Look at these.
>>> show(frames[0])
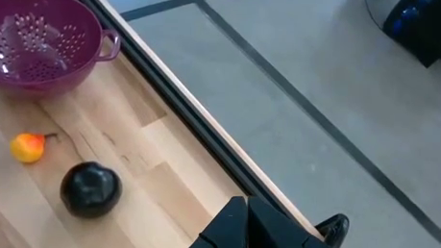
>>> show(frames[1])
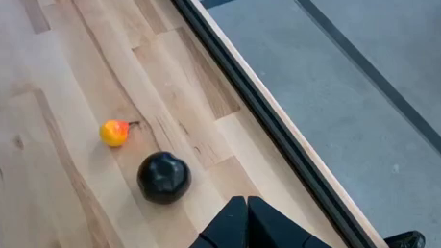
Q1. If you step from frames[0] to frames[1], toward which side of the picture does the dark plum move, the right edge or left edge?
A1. right edge

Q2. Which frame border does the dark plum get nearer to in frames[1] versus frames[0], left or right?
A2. right

